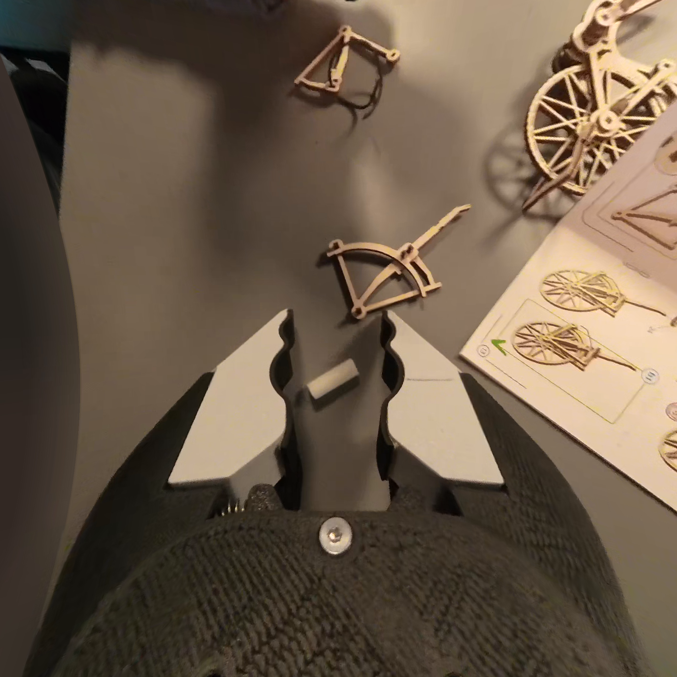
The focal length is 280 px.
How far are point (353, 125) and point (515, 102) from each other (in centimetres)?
9.2

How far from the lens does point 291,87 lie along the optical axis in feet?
0.585

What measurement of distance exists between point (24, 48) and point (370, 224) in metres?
0.342

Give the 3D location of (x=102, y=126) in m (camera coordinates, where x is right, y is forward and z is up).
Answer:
(-0.159, 0.191, 0.142)

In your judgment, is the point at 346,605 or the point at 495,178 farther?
the point at 495,178

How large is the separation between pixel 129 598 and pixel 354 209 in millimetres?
172

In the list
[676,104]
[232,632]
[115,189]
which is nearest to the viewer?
[232,632]

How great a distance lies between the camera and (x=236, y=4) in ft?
0.623

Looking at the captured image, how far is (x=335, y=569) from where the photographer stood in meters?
0.046

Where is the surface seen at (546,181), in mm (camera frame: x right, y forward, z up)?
(111, 151, 84)

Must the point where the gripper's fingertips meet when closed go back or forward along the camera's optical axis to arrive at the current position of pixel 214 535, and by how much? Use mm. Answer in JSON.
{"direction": "back", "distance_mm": 103}

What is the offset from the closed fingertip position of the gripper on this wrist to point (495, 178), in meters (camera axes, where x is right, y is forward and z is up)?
(0.087, 0.005, 0.075)

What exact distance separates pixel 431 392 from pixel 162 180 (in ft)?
0.674

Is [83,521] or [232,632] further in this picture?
[83,521]

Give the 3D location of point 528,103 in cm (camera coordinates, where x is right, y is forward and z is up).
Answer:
(10.7, 16.0, 13.2)

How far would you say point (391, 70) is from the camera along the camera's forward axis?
0.172 metres

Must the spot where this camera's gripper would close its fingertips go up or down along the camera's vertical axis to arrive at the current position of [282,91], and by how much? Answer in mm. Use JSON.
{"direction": "up", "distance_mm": 142}

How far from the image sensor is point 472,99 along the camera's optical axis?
16.4cm

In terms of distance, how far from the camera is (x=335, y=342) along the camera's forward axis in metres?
0.157

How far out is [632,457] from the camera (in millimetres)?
134

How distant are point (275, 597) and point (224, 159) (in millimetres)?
212

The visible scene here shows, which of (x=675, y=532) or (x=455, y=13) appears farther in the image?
(x=455, y=13)

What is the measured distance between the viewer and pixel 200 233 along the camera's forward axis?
17.4 cm

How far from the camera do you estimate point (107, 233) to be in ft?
0.593

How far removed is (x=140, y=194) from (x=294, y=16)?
6.01 inches

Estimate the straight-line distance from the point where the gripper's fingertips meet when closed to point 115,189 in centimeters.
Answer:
16.9

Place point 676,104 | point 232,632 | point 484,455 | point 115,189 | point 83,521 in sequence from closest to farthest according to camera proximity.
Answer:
1. point 232,632
2. point 484,455
3. point 676,104
4. point 83,521
5. point 115,189
